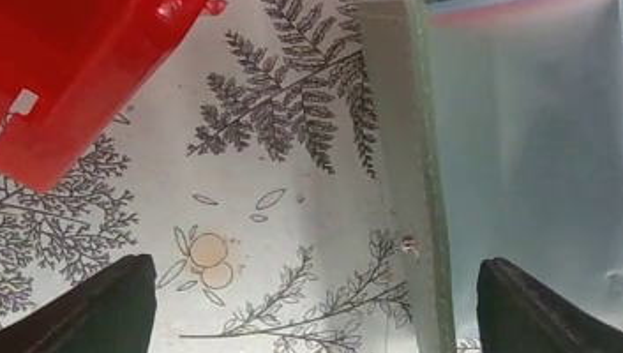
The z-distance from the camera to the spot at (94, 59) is 0.13 m.
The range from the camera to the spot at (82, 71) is 0.13 m.
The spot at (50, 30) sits 0.18 m from the camera.
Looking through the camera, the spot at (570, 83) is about 0.20 m away.
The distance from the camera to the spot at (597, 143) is 0.20 m.
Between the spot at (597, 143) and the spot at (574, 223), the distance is 0.02 m.
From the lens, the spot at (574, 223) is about 0.20 m away.
